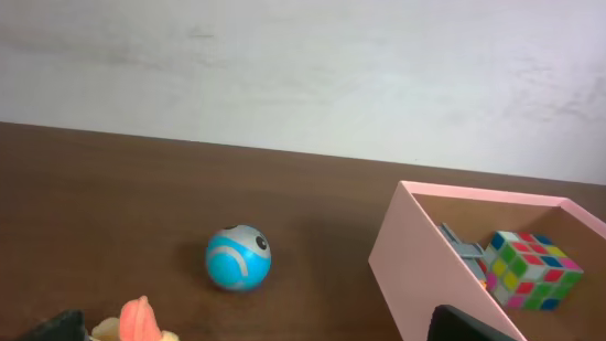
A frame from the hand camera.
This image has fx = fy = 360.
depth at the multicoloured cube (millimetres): 336
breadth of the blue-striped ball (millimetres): 55
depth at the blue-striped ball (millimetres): 297
